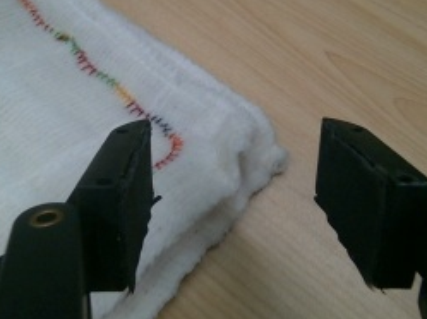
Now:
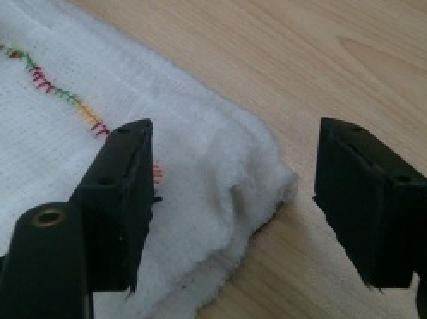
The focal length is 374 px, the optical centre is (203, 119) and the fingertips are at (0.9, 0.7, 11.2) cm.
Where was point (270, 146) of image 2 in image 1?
[268, 130]
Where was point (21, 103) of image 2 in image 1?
[70, 81]
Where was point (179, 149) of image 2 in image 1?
[195, 127]
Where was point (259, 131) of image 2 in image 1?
[260, 117]
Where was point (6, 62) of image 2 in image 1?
[54, 43]
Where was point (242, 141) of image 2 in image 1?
[247, 121]
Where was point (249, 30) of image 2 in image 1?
[254, 40]
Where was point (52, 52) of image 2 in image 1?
[94, 40]
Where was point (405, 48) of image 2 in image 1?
[378, 64]
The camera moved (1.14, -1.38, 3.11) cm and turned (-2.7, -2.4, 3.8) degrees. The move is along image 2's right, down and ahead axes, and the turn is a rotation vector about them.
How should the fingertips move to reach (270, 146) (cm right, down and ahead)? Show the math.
In image 1: (268, 130)
Lens distortion: small
With the camera's turn undone = (268, 130) rotated by (2.7, 2.4, -3.8) degrees = (284, 108)
Parallax in y = 108 - 146 = -38 px
Pixels from centre = 108 - 119 = -11 px
Depth = (focal length * move down - pixels from centre * move ahead) / parallax = (374 * (-1.38) - (-11) * 3.11) / (-38) = (-516.12 - (-34.21)) / (-38) = -481.91 / (-38) = 12.7 cm
Right of the camera = (x - centre x) * depth / focal length = (270 - 203) * 12.7 / 374 = 2.3 cm
Down from the camera = (y - centre y) * depth / focal length = (146 - 119) * 12.7 / 374 = 0.9 cm
Offset = (right, down, depth) - fingertips = (2.3, 0.9, 12.7) - (0.9, 0.7, 11.2) = (1.4, 0.2, 1.5) cm
Between the fingers? maybe
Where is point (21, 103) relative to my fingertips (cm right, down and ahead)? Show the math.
In image 1: (70, 81)
Lens distortion: small
With the camera's turn undone = (70, 81) rotated by (2.7, 2.4, -3.8) degrees = (84, 72)
Parallax in x = 84 - 21 = 63 px
Pixels from centre = 84 - 203 = -119 px
Depth = (focal length * move right - pixels from centre * move ahead) / parallax = (374 * 1.14 - (-119) * 3.11) / 63 = (426.36 - (-370.09)) / 63 = 796.45 / 63 = 12.6 cm
Right of the camera = (x - centre x) * depth / focal length = (21 - 203) * 12.6 / 374 = -6.1 cm
Down from the camera = (y - centre y) * depth / focal length = (103 - 119) * 12.6 / 374 = -0.5 cm
Offset = (right, down, depth) - fingertips = (-6.1, -0.5, 12.6) - (0.9, 0.7, 11.2) = (-7.0, -1.2, 1.4) cm
Between the fingers? no
